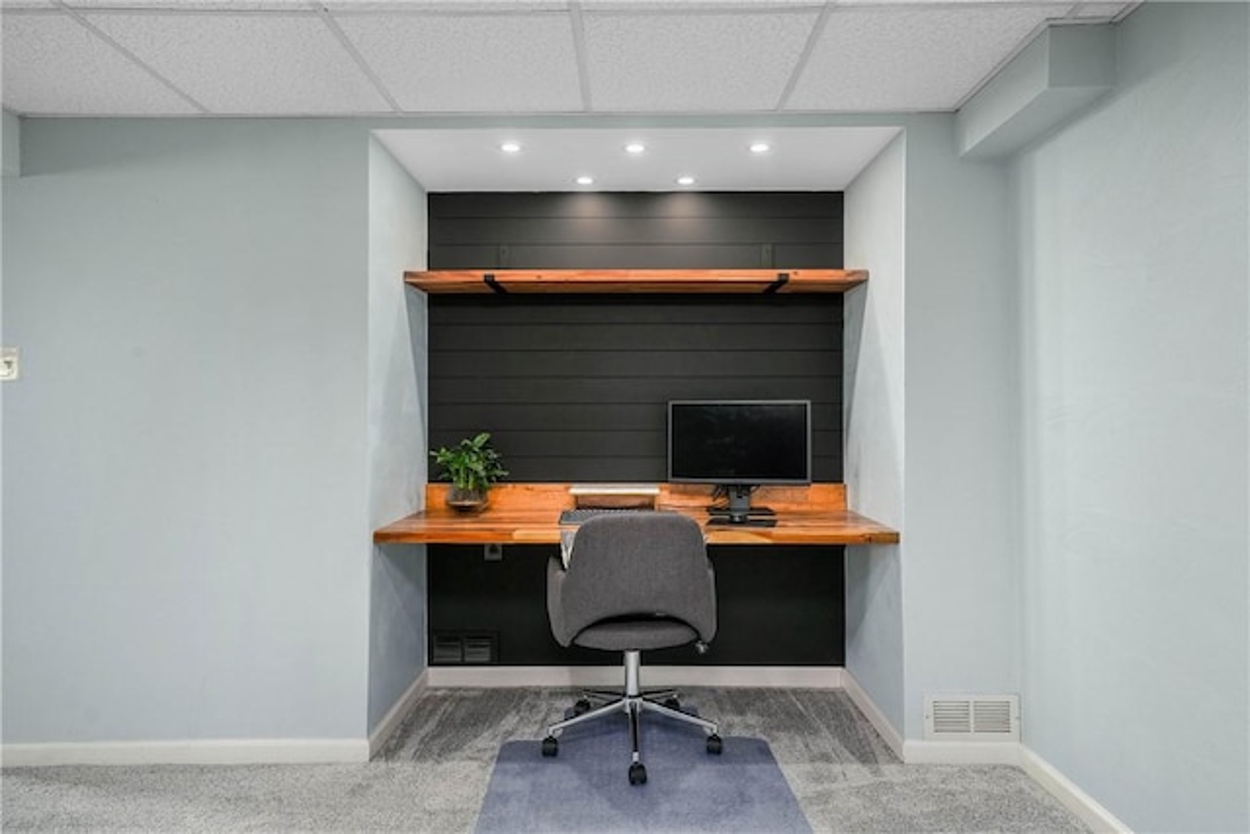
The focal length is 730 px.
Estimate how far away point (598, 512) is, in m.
3.081
